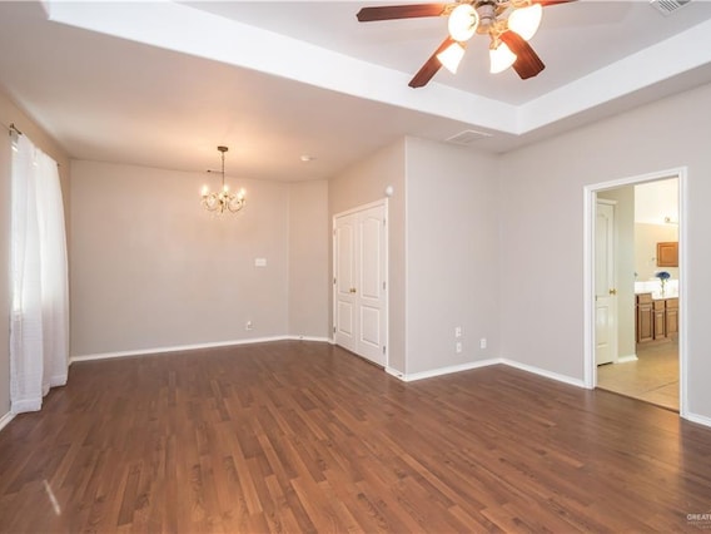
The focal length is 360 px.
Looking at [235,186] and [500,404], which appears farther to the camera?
[235,186]

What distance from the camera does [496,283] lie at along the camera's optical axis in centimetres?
492

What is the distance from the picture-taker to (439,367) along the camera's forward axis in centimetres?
443

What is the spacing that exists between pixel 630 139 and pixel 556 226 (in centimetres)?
111

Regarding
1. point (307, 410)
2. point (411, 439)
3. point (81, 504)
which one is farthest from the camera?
point (307, 410)

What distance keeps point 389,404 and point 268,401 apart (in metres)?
1.21

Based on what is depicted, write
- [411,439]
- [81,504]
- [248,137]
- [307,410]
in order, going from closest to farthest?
1. [81,504]
2. [411,439]
3. [307,410]
4. [248,137]

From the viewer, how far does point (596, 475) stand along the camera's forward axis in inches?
90.2

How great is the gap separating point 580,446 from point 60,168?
6.37 m

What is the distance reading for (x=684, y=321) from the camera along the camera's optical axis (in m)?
3.12

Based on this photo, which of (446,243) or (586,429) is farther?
(446,243)

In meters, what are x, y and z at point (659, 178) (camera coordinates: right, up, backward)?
(2.85, 0.83, -3.33)

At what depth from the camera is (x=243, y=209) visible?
619 cm

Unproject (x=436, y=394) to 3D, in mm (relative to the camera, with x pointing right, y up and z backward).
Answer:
(854, -1344, -3767)

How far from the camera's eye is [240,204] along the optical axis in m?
5.48

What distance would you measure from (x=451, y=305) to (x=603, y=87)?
2.72 metres

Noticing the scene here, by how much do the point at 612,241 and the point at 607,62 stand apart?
2441mm

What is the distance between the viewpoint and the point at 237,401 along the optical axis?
3.58 metres

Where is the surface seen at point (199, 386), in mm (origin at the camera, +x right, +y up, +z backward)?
(-1748, -1343, -4020)

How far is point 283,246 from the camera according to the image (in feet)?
21.5

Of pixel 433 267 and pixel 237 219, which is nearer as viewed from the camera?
pixel 433 267

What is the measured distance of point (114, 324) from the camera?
5.30 metres

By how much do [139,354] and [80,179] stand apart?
2667 millimetres
